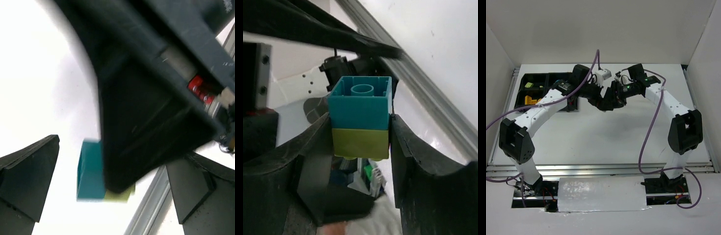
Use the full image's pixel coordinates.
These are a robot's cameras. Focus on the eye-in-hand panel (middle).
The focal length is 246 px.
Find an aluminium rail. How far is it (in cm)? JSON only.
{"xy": [429, 94], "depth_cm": 47.5}
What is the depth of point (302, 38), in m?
0.102
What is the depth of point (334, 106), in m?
0.129
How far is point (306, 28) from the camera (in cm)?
10.2
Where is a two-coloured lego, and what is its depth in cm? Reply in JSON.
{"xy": [360, 119], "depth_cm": 13.0}
